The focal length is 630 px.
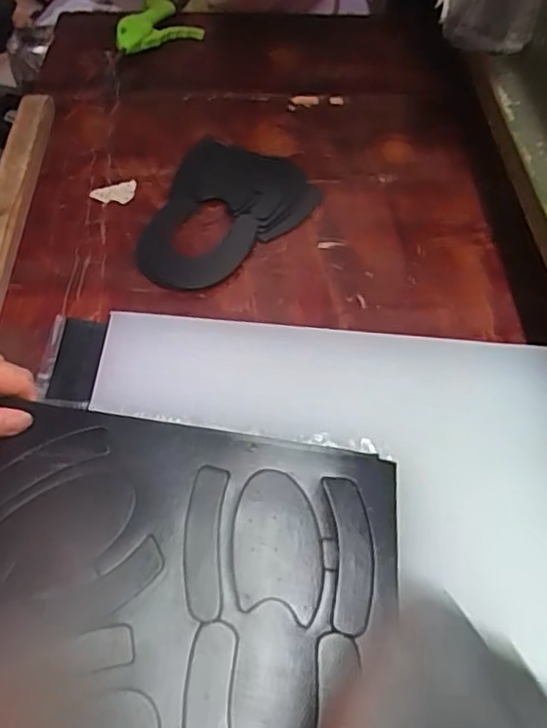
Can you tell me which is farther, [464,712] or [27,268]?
[27,268]

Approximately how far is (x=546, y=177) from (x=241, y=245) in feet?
0.83

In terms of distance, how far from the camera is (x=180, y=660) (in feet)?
1.19

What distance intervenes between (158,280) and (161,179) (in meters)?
0.13

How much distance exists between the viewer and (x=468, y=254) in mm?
583

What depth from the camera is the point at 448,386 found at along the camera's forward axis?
0.46m

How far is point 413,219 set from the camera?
601 mm

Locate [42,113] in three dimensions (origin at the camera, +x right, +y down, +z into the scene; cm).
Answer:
(-24.0, -26.1, 60.9)

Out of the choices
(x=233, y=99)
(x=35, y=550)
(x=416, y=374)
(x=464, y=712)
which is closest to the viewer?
(x=464, y=712)

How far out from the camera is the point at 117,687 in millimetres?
354

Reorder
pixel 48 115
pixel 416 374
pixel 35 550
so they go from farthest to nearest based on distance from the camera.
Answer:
pixel 48 115 > pixel 416 374 > pixel 35 550

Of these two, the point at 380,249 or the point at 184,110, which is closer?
the point at 380,249

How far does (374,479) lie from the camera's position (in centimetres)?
42.9

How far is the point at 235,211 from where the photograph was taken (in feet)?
1.90

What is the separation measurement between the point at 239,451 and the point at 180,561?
0.256ft

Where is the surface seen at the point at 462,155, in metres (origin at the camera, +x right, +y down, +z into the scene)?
(0.203, -0.226, 0.676)

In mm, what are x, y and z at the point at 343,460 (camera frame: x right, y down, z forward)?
(45, 62, 431)

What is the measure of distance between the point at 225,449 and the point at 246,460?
16mm

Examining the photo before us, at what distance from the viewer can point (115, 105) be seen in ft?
2.19

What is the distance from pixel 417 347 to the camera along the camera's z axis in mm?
486

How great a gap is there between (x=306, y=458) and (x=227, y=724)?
0.15 metres

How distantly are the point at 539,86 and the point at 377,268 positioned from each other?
0.20m

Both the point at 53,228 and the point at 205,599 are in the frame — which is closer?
the point at 205,599
